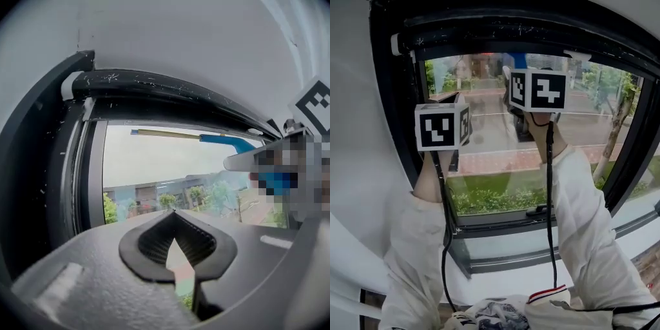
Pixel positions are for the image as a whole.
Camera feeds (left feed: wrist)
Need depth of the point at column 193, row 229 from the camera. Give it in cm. I'd say 7.1 cm.
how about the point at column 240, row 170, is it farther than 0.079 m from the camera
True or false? True
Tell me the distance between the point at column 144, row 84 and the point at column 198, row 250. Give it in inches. They're about 7.1 in apart.
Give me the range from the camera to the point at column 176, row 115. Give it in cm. It's about 12.9 cm away.
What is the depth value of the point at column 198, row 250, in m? Around 0.064 m.
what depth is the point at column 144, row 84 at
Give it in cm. Maybe 9.6 cm.
